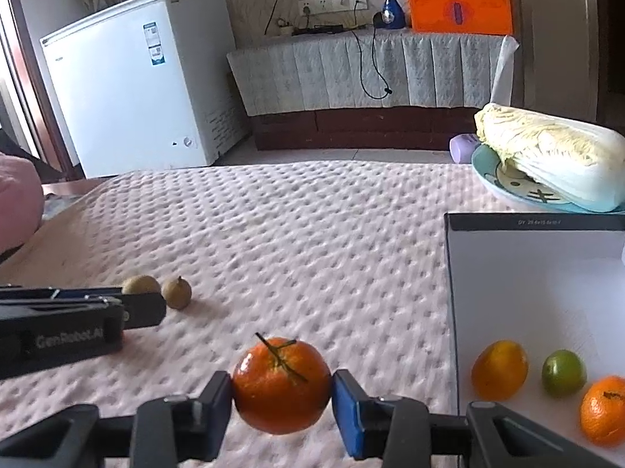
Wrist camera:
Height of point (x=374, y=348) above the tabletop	0.00 m.
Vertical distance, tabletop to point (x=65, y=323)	0.13 m.
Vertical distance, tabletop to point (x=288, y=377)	0.11 m.
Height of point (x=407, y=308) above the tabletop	0.00 m.
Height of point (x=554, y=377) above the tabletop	0.02 m.
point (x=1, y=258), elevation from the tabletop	0.02 m.
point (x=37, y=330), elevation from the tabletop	0.14 m.
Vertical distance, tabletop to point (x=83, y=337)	0.12 m.
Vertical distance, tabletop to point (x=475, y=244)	0.02 m.
